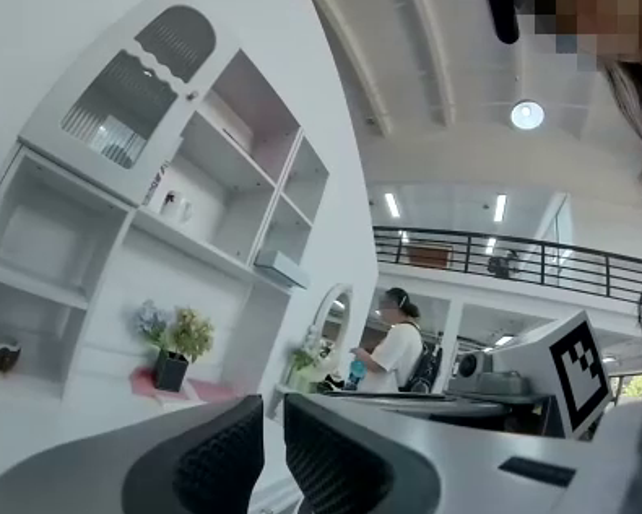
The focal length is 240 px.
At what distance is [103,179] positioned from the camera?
37.8 centimetres

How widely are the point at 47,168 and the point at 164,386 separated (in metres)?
0.719

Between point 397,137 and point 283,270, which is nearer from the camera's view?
point 283,270

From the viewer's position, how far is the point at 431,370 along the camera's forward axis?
54.46 inches

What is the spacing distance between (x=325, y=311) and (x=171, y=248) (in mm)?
1223

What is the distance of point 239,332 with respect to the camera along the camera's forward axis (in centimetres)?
104.3

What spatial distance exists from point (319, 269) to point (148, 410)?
1334 mm

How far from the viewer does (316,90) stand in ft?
4.809

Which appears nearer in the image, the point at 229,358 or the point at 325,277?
the point at 229,358

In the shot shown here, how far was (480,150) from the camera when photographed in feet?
17.046

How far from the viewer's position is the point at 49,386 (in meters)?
0.310

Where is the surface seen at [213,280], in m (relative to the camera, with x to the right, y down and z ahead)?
(-0.445, 0.096, 0.951)

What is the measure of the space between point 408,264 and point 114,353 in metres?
4.829

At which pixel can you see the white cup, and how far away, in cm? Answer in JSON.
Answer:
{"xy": [174, 207], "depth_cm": 59.0}

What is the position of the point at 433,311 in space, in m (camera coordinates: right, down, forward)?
(2.066, 0.954, 4.378)

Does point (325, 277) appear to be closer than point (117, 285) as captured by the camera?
No

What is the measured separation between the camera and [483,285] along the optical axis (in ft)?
13.164

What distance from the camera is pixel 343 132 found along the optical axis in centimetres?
188.7
